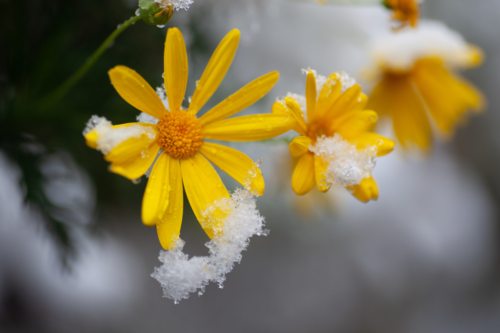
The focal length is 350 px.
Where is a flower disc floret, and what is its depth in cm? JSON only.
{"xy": [180, 134], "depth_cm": 7.7}
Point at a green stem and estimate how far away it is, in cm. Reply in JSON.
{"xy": [84, 68], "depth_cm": 8.3}
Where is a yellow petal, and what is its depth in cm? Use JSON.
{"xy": [163, 200], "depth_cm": 7.0}
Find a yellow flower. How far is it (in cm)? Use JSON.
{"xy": [188, 136], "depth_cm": 7.8}
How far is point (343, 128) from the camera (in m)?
0.082
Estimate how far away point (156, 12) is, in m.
0.069
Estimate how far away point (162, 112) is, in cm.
7.7
